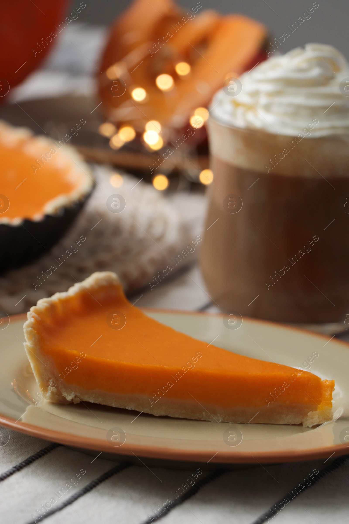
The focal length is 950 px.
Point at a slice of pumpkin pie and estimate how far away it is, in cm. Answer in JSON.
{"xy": [158, 364], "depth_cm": 34.3}
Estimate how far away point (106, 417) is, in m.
0.336
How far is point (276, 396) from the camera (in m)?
0.341
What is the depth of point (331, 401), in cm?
34.3
